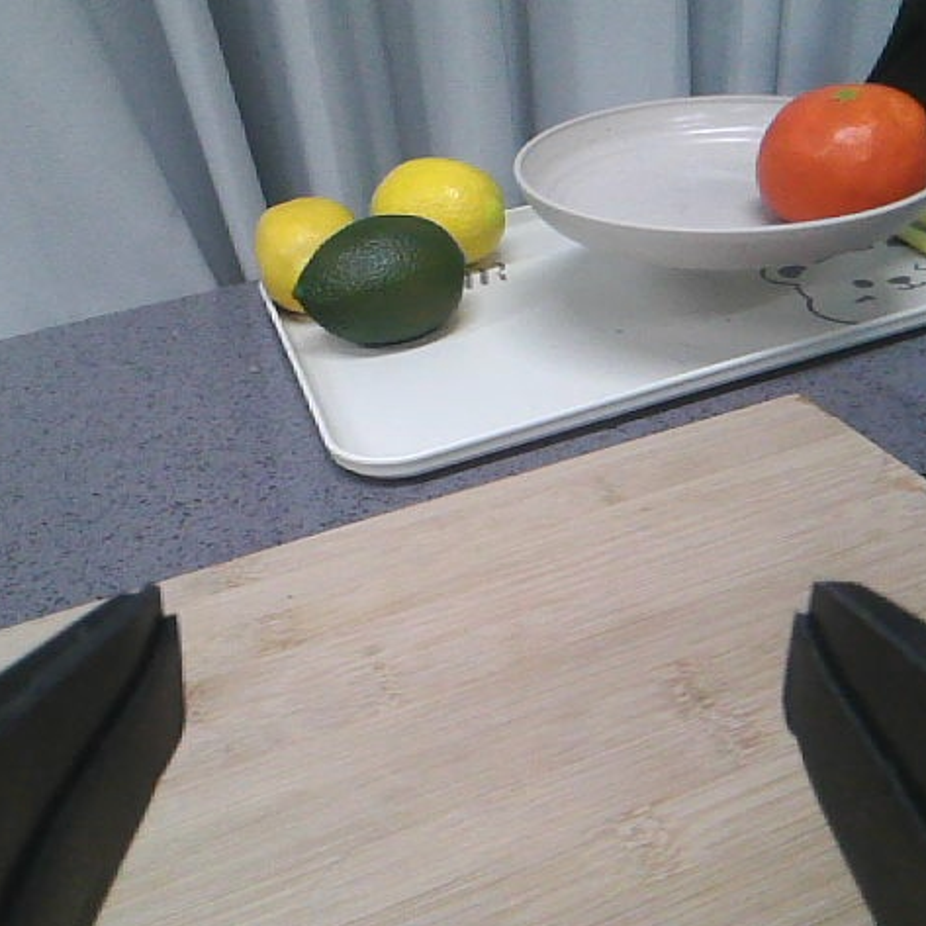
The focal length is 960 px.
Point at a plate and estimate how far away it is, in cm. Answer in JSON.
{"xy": [647, 183], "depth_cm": 51.4}
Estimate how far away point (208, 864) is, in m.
0.231
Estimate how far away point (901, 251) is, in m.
0.524
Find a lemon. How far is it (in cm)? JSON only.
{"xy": [451, 192], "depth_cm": 54.4}
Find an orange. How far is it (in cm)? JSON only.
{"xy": [846, 149], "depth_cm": 41.7}
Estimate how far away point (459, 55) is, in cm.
61.6
